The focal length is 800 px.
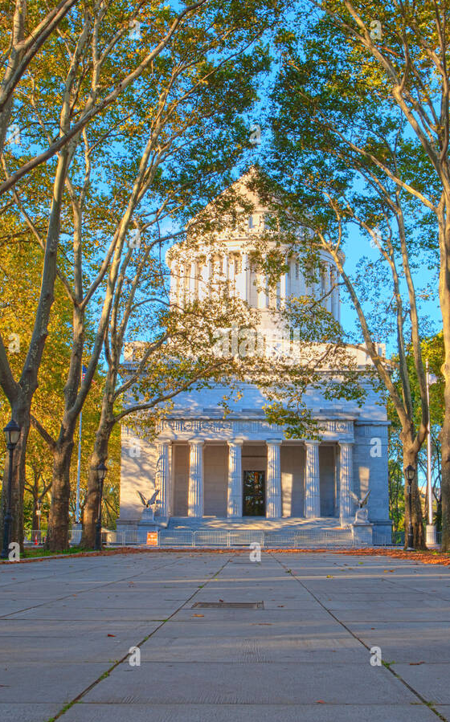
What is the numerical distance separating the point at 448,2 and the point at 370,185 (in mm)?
9303

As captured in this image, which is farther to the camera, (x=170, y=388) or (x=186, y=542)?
(x=186, y=542)

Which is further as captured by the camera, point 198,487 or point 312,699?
point 198,487

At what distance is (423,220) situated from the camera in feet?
97.1

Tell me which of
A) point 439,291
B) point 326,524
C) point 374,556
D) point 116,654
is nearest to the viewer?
point 116,654

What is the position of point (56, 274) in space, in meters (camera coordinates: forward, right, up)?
(27.11, -5.64, 2.91)

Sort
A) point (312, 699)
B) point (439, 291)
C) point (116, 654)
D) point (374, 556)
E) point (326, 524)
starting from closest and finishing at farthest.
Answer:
point (312, 699)
point (116, 654)
point (439, 291)
point (374, 556)
point (326, 524)

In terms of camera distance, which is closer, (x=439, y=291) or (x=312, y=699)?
(x=312, y=699)

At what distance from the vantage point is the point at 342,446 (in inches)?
2220

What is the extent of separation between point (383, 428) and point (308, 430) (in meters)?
25.6

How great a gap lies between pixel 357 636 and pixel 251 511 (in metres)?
54.8

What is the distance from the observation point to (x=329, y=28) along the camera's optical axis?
25167mm

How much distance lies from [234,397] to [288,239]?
24.7 meters

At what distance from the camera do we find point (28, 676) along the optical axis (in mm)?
5683

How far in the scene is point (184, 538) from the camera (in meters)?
47.6

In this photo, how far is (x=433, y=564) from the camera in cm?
1928

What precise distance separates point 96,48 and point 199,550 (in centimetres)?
2078

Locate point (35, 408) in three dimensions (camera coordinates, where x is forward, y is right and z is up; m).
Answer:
(44.27, -10.40, -2.62)

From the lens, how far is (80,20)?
2442cm

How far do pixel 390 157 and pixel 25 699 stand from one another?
85.0ft

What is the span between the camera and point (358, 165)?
28367 mm

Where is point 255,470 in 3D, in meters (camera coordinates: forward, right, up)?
(62.66, 2.45, -8.63)

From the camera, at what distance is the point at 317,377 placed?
101 ft
